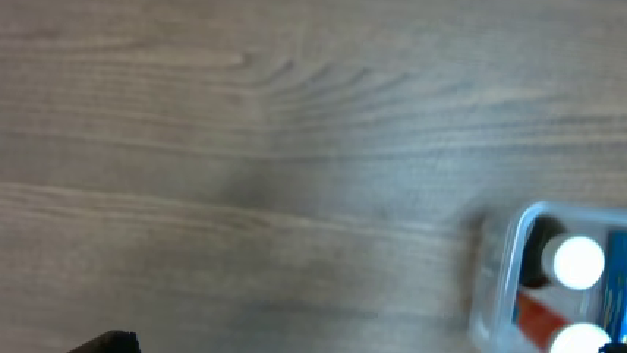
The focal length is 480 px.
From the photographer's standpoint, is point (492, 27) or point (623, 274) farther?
point (492, 27)

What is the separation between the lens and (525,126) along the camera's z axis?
0.374m

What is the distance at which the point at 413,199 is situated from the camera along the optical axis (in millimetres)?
378

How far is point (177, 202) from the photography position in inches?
15.33

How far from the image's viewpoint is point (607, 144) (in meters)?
0.369

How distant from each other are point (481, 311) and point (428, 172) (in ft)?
0.396

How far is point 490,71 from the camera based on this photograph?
0.378 meters

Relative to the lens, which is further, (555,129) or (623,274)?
(555,129)

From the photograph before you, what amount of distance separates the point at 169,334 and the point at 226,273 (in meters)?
0.066

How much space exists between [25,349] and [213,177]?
0.652 ft

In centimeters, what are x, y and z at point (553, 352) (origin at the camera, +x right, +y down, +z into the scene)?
(12.4, 9.2, 23.2)

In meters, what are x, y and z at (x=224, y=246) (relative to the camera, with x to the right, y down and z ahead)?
(-0.069, 0.056, 0.386)

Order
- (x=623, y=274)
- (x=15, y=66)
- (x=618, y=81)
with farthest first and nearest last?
1. (x=15, y=66)
2. (x=618, y=81)
3. (x=623, y=274)

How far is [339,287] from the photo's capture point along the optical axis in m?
0.379

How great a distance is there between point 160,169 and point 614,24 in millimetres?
390

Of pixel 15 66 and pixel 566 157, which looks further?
pixel 15 66

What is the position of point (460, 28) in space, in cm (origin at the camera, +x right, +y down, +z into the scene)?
(12.0, -12.1, 38.0)

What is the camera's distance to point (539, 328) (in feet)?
0.854

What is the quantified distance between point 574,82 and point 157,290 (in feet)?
1.238

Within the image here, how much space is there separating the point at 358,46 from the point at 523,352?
0.932ft

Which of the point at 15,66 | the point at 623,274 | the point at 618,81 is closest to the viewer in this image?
the point at 623,274

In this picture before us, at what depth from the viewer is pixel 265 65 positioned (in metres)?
0.389

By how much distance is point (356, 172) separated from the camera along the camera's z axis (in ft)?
1.251
